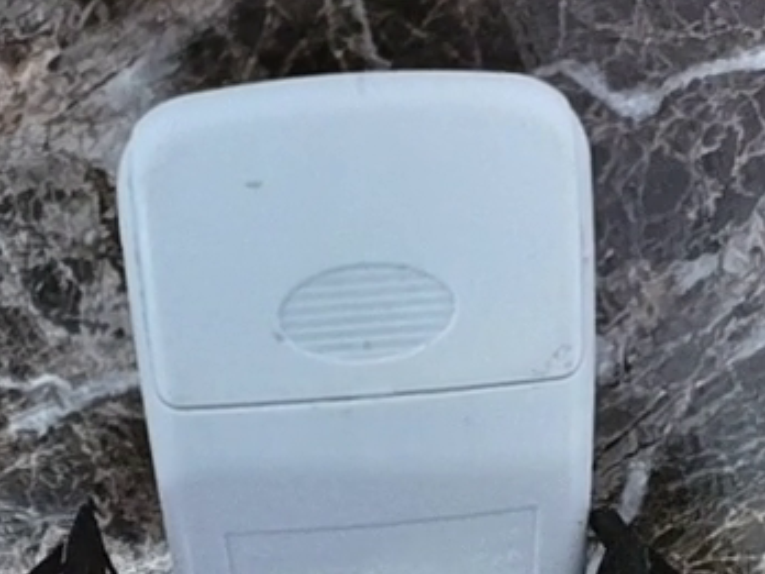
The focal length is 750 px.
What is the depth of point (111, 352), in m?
0.10
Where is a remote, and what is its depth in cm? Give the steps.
Position in the image: (357, 308)
Edges: (143, 398), (592, 398)
Apparent size = 592 - 143 = 449 px
Physical size ≈ 5.2 cm
Distance = focal length · physical size / apparent size = 750 · 5.2 / 449 = 8.7 cm
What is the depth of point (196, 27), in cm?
9.4
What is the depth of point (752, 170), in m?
0.10
